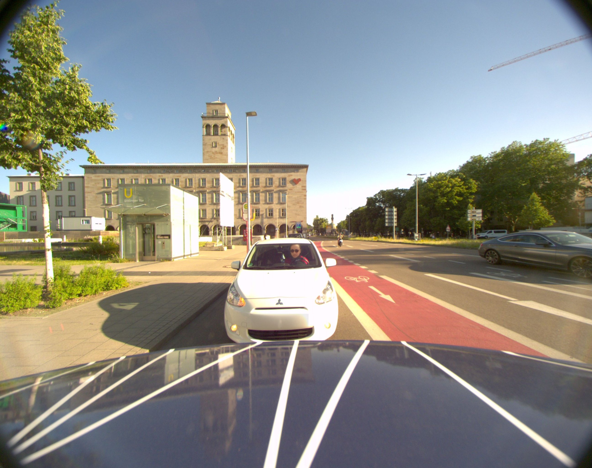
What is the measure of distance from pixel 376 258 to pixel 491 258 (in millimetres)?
5312

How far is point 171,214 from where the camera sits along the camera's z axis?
11.4 meters

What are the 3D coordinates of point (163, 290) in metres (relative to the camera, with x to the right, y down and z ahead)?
(-3.93, 1.58, 6.12)

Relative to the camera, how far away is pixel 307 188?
2207 inches

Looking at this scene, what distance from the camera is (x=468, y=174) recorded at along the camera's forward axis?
6316 centimetres

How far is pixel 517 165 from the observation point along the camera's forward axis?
53.6 metres

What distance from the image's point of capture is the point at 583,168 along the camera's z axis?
4879cm

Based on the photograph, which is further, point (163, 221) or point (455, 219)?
point (455, 219)

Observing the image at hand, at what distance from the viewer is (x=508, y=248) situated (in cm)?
812

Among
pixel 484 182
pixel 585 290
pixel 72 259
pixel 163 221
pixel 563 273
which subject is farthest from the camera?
pixel 484 182

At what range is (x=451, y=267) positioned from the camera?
9101mm

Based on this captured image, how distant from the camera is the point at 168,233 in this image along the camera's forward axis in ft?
37.2

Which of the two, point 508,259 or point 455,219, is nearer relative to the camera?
point 508,259

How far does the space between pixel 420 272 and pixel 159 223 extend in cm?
1297

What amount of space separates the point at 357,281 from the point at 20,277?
12215mm

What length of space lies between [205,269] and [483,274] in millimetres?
11124

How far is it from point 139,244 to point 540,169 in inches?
3296

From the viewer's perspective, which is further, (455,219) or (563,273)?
(455,219)

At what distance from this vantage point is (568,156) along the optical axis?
6084 cm

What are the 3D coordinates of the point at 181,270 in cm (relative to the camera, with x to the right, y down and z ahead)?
(-508, 151, 915)

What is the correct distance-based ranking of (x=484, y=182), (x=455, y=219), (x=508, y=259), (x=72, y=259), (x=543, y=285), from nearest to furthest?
1. (x=543, y=285)
2. (x=508, y=259)
3. (x=72, y=259)
4. (x=455, y=219)
5. (x=484, y=182)

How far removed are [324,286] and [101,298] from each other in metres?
5.85

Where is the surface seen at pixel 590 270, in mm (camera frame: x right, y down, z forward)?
(8315, 982, 5897)
